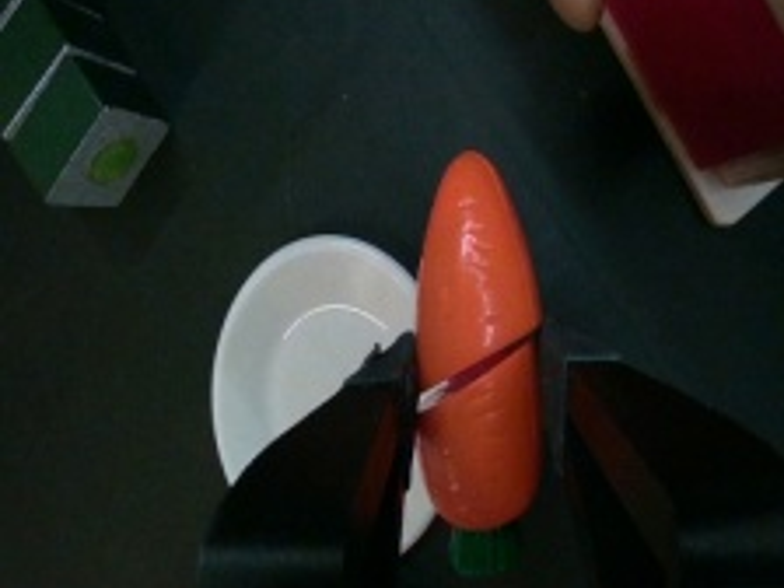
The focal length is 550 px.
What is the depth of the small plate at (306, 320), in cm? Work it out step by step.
Physical size ≈ 10.4 cm
Edges: (214, 400), (385, 256)
Size in pixels = √((385 − 214)² + (400 − 256)²) = 224 px
Depth = focal length × physical size / size in pixels = 550 × 10.4 / 224 = 25.5 cm
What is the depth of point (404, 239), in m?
0.28
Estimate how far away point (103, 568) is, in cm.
31.7
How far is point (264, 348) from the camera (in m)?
0.28
